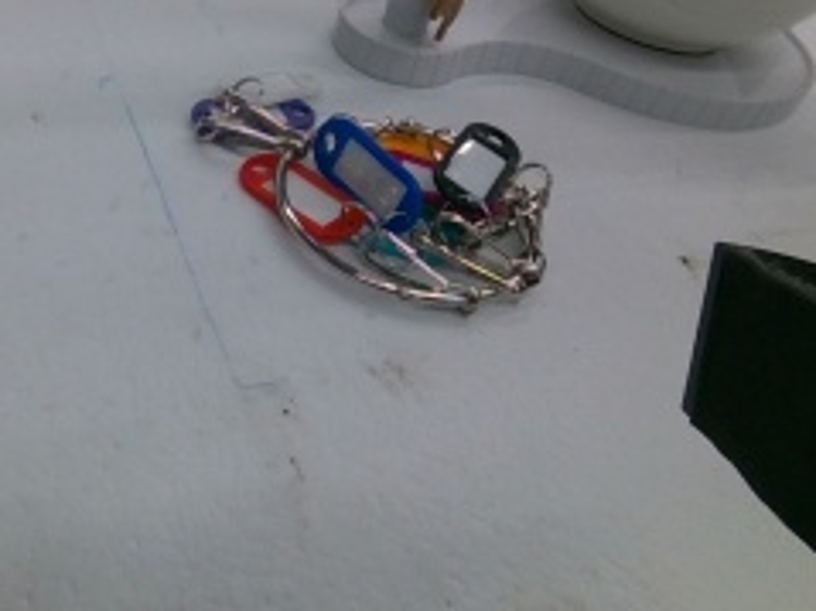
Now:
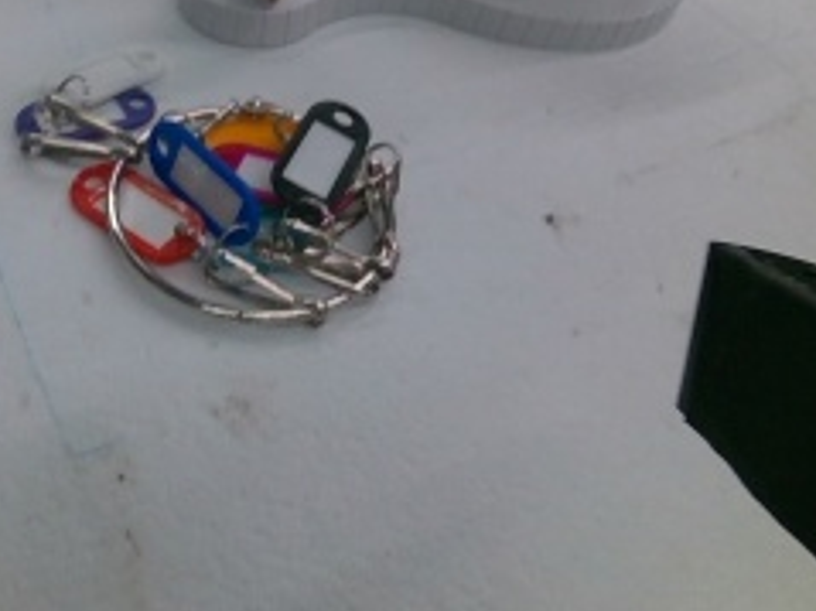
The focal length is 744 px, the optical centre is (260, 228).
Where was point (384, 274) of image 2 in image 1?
[530, 280]
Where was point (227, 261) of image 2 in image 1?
[389, 240]
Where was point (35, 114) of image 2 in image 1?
[210, 107]
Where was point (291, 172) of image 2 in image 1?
[451, 173]
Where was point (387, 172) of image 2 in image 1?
[534, 193]
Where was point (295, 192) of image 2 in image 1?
[454, 190]
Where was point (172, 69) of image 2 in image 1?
[328, 92]
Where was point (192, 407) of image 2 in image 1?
[351, 364]
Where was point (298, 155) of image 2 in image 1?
[454, 162]
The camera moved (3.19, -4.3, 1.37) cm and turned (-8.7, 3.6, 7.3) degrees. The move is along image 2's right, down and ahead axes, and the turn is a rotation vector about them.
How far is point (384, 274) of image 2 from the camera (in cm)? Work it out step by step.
Same point in image 1: (530, 280)
Lens distortion: small
Without the rotation = (530, 280) rotated by (8.7, -3.6, -7.3) degrees = (476, 136)
Parallax in y = 136 - 274 = -138 px
Pixels from centre = 136 - 228 = -92 px
Depth = (focal length × move down - pixels from centre × move ahead) / parallax = (744 × (-4.3) - (-92) × 1.37) / (-138) = (-3199.2 - (-126.04)) / (-138) = -3073.16 / (-138) = 22.3 cm
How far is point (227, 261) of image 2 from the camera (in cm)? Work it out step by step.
Same point in image 1: (389, 240)
Lens distortion: small
Without the rotation = (389, 240) rotated by (8.7, -3.6, -7.3) degrees = (336, 113)
Parallax in y = 113 - 261 = -148 px
Pixels from centre = 113 - 228 = -115 px
Depth = (focal length × move down - pixels from centre × move ahead) / parallax = (744 × (-4.3) - (-115) × 1.37) / (-148) = (-3199.2 - (-157.55)) / (-148) = -3041.65 / (-148) = 20.6 cm
